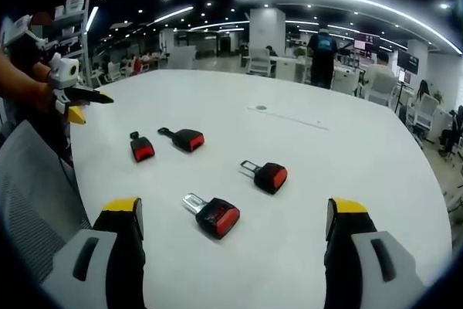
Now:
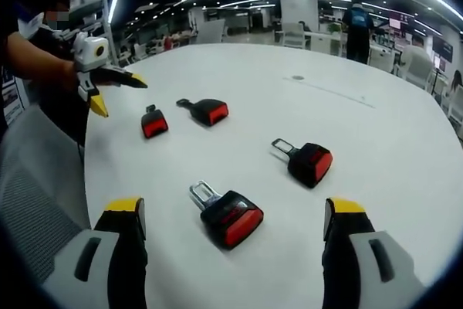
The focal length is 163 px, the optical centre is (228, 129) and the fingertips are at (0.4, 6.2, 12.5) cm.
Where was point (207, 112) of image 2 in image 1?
[187, 140]
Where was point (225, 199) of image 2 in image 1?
[212, 204]
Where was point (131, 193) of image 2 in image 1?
[129, 195]
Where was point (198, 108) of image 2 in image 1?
[179, 137]
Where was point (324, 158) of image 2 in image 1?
[280, 173]
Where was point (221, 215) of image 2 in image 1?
[210, 214]
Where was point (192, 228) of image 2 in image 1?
[188, 227]
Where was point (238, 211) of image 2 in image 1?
[223, 210]
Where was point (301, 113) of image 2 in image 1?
[263, 139]
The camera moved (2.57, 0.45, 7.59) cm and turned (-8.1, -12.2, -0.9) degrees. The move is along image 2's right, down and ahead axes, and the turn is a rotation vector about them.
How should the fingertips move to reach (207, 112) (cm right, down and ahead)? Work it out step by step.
In image 1: (187, 140)
Lens distortion: too large to triangulate
Depth ≈ 29.6 cm
Right of the camera ≈ -4.0 cm
Down from the camera ≈ -3.2 cm
Offset = (right, down, depth) − fingertips = (-4.0, -3.2, 29.6) − (0.4, 6.2, 12.5) = (-4.4, -9.4, 17.1) cm
If I closed now, would that point be between the fingertips? no
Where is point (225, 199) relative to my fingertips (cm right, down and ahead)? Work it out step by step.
In image 1: (212, 204)
Lens distortion: too large to triangulate
Depth ≈ 15.4 cm
Right of the camera ≈ -0.3 cm
Down from the camera ≈ 7.1 cm
Offset = (right, down, depth) − fingertips = (-0.3, 7.1, 15.4) − (0.4, 6.2, 12.5) = (-0.7, 0.9, 2.9) cm
If I closed now, would that point be between the fingertips? no
